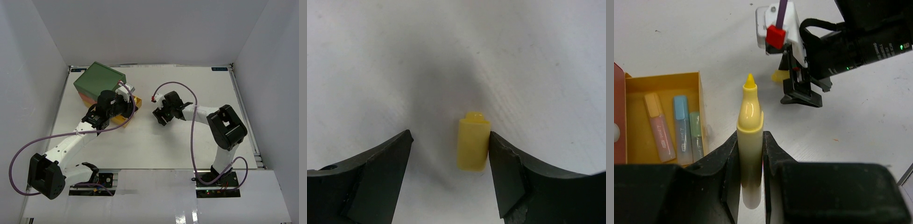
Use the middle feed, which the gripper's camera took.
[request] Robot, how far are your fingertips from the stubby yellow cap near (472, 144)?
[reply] 0.023 m
